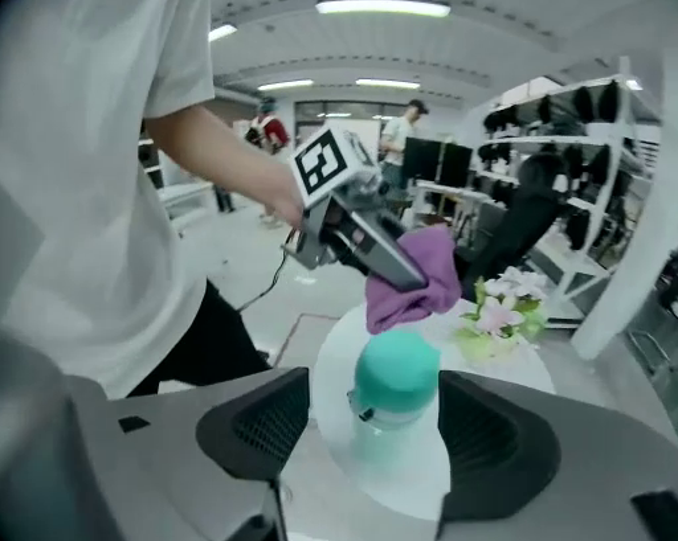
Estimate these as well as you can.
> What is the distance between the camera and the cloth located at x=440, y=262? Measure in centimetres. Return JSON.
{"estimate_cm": 18.6}
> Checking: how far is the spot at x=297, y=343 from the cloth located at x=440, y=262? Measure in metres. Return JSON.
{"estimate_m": 1.206}
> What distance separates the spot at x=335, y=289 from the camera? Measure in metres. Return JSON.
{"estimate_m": 1.738}
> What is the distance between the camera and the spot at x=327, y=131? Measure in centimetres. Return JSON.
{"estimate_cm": 16.8}
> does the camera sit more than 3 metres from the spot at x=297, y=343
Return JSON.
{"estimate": false}
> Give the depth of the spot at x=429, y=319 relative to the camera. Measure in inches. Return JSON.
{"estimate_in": 18.5}
